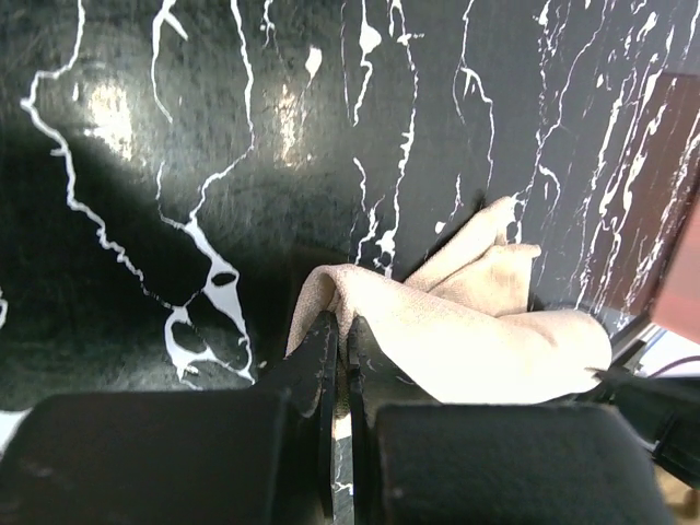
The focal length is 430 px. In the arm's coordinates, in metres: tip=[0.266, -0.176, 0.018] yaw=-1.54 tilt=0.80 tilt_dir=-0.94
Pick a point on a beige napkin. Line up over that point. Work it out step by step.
Beige napkin: pixel (455, 327)
Spot straight below the gripper: (327, 309)
Error right in the picture ≈ 0.052 m
Error up in the picture ≈ -0.021 m
Picture right, in the arm's axes = (cos(yaw), sin(yaw)) = (cos(-1.54), sin(-1.54)) = (0.031, -1.000)
Picture up, in the arm's axes = (-sin(yaw), cos(yaw)) = (1.000, 0.031)
Move = error right × picture right + error up × picture up = 0.052 × (0.031, -1.000) + (-0.021) × (1.000, 0.031) = (-0.019, -0.053) m
Goal = tip + move = (0.266, -0.176) + (-0.019, -0.053) = (0.247, -0.229) m
Length of the move = √((-0.019)² + (-0.053)²) = 0.056 m
Lined up before the move (within 0.02 m)? 0.056 ≥ 0.02, so no
